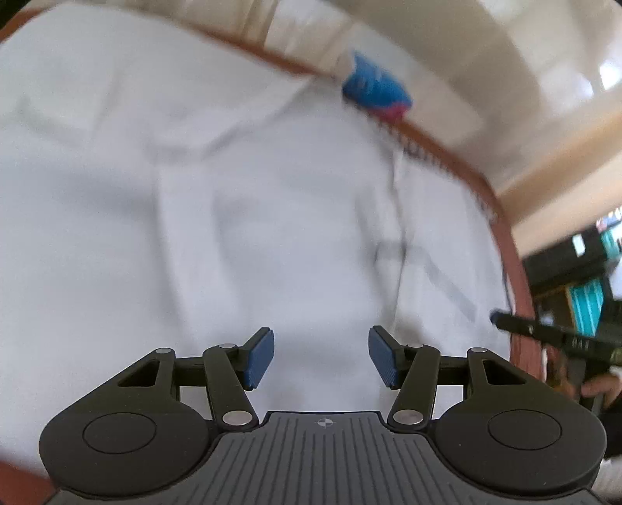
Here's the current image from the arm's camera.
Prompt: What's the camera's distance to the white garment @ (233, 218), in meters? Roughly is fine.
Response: 0.20 meters or so.

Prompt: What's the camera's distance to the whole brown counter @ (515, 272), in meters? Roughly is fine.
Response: 0.59 meters or so.

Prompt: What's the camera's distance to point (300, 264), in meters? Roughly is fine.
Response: 0.22 meters or so.

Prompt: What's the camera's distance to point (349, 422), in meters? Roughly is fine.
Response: 0.06 meters or so.

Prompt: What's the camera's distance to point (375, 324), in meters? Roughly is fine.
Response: 0.24 meters or so.

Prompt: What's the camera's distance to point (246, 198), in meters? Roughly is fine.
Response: 0.21 meters or so.

